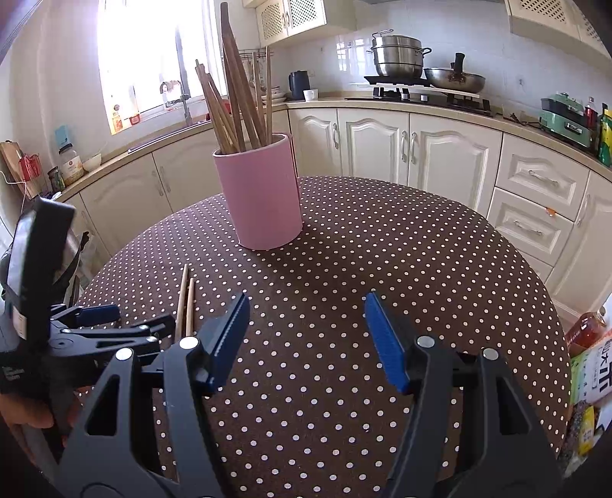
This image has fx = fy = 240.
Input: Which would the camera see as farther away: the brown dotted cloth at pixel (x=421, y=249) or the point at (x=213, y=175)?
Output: The point at (x=213, y=175).
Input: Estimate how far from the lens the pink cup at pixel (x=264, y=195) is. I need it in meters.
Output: About 0.223 meters.
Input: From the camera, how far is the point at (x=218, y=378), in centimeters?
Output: About 6.5 centimeters.
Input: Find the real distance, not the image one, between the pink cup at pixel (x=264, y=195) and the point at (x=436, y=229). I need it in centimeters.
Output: About 19.3 centimeters.
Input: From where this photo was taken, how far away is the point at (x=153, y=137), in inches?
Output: About 51.0 inches.
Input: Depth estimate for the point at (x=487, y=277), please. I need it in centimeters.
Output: About 17.4 centimeters.
